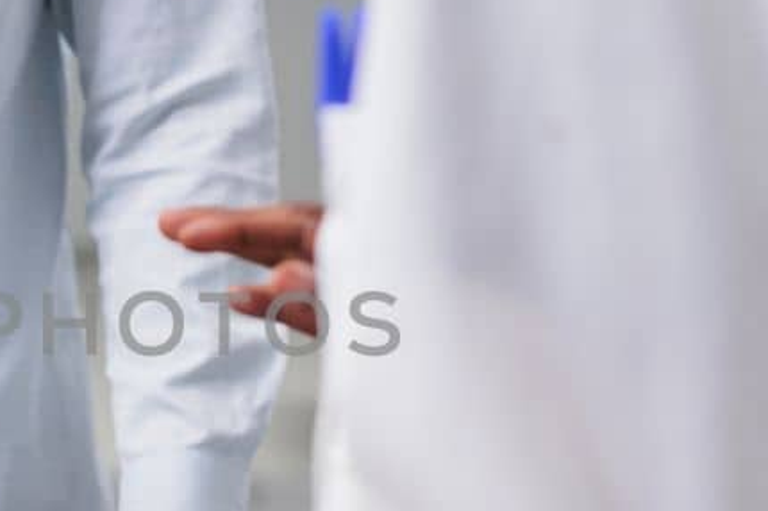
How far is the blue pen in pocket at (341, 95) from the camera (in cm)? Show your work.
Endpoints: (340, 11), (328, 205)
Physical size ≈ 7.8 cm
Apparent size = √((340 - 328)² + (205 - 11)²) = 194 px
Focal length ≈ 2820 px
Depth = focal length · physical size / apparent size = 2820 · 7.8 / 194 = 113.4 cm
